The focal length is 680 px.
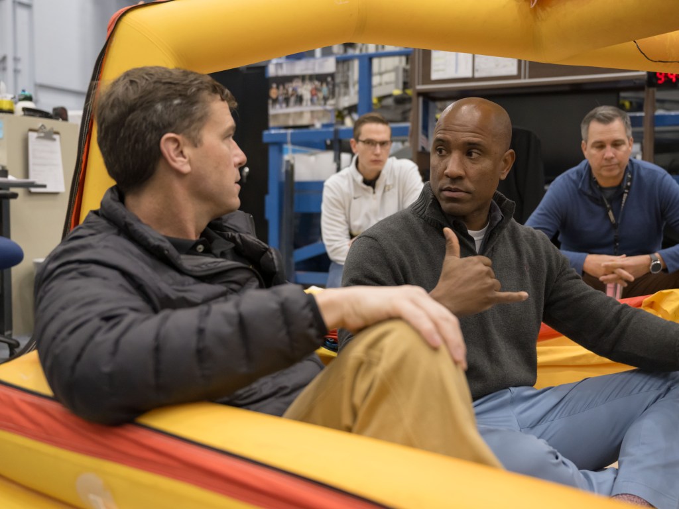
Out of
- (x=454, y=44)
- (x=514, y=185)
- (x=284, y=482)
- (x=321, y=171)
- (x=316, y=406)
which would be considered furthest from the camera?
(x=321, y=171)

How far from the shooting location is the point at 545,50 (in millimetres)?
1698

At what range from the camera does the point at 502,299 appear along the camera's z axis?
1268 mm

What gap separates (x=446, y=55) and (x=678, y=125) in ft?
4.73

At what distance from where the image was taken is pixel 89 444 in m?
0.97

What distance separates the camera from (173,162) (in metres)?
1.21

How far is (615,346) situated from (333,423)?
34.3 inches

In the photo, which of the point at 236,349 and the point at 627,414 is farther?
the point at 627,414

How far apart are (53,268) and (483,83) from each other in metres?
3.67

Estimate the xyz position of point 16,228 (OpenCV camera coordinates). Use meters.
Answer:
(-1.92, -0.16, 4.02)

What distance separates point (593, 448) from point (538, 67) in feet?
10.3

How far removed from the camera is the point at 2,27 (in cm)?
743

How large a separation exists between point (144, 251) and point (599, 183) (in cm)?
242

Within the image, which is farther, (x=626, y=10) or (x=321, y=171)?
(x=321, y=171)

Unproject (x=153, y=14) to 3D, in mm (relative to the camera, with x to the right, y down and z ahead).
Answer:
(-414, -535, 1507)

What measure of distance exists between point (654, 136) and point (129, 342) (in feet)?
12.2

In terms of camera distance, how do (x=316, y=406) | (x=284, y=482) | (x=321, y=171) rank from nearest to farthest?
(x=284, y=482) < (x=316, y=406) < (x=321, y=171)

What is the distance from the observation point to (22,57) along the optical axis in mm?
7723

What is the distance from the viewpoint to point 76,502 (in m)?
1.04

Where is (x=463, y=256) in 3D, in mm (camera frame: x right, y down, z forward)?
(291, 4, 1592)

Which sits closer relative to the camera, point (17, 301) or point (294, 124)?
point (17, 301)

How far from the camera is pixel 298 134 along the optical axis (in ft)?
17.1

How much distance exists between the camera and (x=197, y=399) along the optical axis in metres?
0.99
